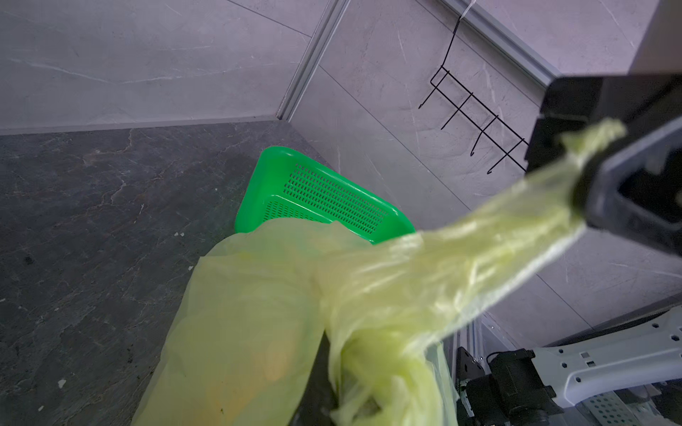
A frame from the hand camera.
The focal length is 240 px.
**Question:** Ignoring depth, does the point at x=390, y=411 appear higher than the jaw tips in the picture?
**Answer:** No.

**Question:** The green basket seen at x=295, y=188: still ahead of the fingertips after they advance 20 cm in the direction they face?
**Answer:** Yes

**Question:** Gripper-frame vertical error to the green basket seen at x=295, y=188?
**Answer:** Go 11.1 cm down.

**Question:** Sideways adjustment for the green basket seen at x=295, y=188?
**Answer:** Probably 9.5 cm left.

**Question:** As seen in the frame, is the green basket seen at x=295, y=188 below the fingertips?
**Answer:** No.

